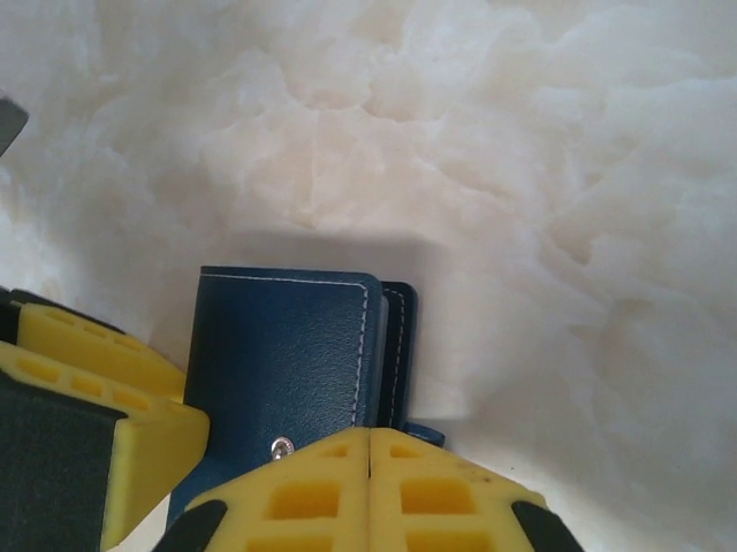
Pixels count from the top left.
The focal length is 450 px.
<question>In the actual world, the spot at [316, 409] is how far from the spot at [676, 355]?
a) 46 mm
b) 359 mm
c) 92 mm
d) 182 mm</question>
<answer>c) 92 mm</answer>
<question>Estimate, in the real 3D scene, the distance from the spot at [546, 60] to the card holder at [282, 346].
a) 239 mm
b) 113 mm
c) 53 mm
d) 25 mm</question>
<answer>b) 113 mm</answer>
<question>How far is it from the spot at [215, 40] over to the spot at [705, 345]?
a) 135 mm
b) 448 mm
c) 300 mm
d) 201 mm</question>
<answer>d) 201 mm</answer>
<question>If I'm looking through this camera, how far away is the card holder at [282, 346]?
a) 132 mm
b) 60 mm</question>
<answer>a) 132 mm</answer>
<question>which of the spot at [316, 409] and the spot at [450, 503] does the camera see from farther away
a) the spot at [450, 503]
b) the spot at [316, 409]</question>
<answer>b) the spot at [316, 409]</answer>
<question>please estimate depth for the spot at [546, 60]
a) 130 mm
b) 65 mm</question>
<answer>a) 130 mm</answer>
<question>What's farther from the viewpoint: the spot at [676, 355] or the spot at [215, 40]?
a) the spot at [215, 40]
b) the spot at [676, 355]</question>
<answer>a) the spot at [215, 40]</answer>
